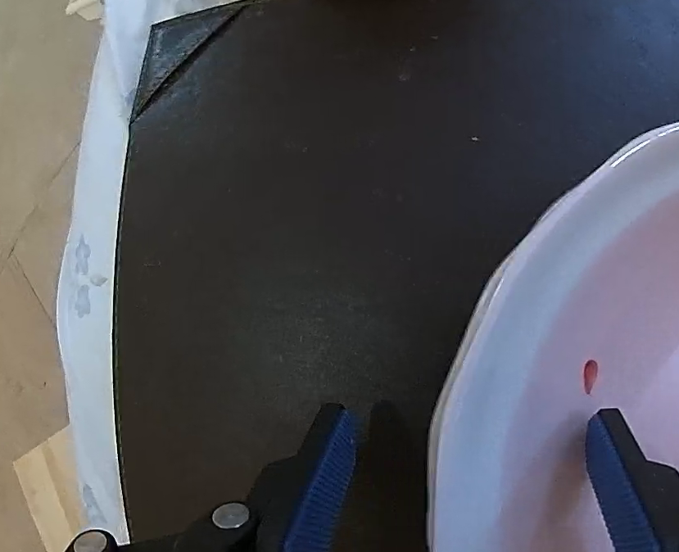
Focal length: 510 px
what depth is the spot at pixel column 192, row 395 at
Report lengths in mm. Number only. 164
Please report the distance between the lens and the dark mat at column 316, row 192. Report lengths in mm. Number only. 166
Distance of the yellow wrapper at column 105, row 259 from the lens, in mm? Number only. Can't see any yellow wrapper.
